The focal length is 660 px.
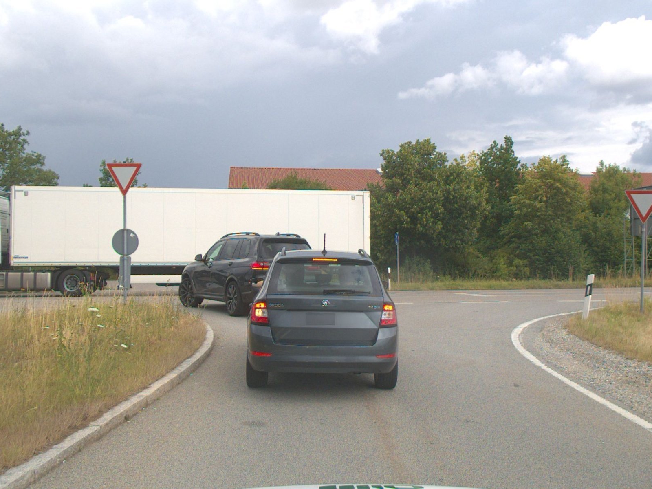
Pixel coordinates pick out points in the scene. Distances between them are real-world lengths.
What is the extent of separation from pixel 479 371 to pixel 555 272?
32238 millimetres

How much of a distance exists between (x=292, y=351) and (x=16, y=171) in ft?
109

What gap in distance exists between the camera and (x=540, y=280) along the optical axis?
3170 centimetres

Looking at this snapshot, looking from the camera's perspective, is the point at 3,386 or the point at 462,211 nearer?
the point at 3,386

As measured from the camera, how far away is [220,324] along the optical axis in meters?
13.1

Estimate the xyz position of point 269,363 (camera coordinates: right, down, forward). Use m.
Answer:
(-0.56, 1.11, 6.46)

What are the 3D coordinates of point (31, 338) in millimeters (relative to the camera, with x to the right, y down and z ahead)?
(-4177, 1268, 9403)

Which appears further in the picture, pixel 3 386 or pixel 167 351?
pixel 167 351

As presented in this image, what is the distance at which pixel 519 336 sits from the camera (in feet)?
38.3

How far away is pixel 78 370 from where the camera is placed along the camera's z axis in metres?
6.77

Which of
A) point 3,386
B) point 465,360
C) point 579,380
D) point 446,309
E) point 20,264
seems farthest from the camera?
point 20,264

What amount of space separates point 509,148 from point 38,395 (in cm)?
4580

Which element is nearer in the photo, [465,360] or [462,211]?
[465,360]

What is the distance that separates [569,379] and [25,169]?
114 ft

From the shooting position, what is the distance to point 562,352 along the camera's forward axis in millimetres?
10089

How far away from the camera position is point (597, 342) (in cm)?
1075

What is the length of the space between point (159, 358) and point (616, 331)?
8.20 meters

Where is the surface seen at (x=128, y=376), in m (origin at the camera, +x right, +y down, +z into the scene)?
(-2.01, 1.28, 6.74)

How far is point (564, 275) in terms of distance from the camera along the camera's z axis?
38611 mm

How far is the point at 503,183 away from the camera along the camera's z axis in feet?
151

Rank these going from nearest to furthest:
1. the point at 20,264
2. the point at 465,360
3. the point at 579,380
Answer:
the point at 579,380 → the point at 465,360 → the point at 20,264

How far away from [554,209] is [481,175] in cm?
661

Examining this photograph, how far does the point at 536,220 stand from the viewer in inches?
1576
